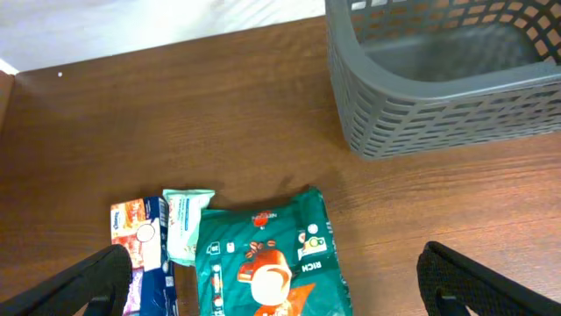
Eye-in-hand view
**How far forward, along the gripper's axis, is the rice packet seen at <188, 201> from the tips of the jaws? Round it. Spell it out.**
Twelve inches

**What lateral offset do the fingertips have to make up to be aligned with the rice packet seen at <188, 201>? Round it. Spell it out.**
Left: six inches

